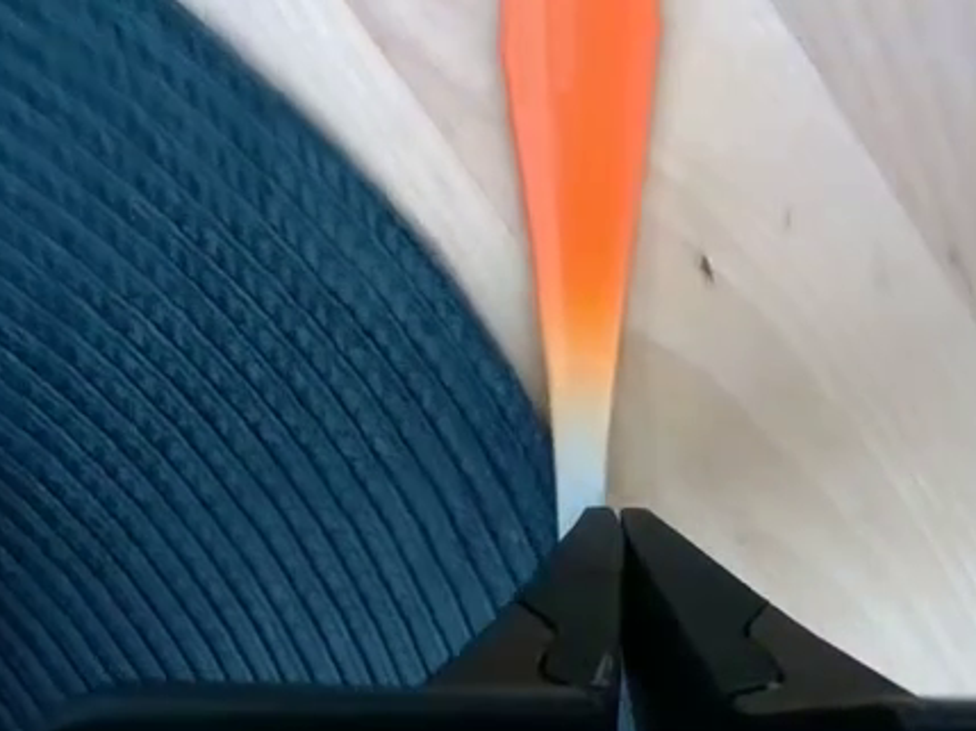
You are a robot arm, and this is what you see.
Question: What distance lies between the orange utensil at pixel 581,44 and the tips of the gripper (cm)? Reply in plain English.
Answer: 7.4 centimetres from the fingertips.

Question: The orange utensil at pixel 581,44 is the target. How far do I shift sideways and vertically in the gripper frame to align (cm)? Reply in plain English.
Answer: Move 0.4 centimetres to the left and 7.0 centimetres up.

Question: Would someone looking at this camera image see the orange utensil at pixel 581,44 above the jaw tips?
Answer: Yes.

